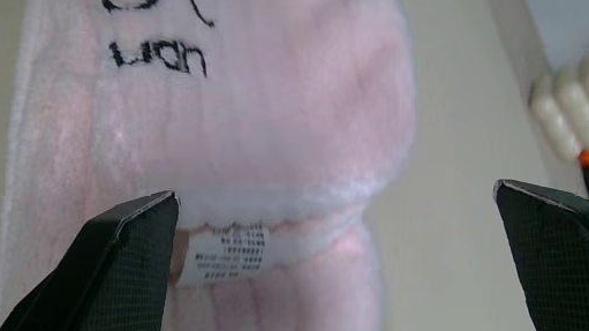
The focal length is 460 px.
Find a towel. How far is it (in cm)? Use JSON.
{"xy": [212, 57], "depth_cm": 14.7}
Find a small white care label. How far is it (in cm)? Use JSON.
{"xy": [231, 253], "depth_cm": 13.2}
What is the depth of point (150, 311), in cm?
8.2
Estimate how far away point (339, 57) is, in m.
0.167
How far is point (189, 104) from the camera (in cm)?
13.3
